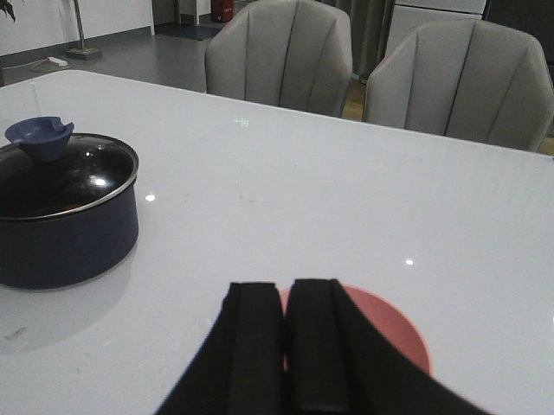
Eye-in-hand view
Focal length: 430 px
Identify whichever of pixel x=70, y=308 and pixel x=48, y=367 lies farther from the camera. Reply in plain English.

Pixel x=70, y=308 is farther.

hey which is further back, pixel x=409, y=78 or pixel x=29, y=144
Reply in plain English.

pixel x=409, y=78

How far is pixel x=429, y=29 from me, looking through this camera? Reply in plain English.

It's roughly 121.2 centimetres from the lens.

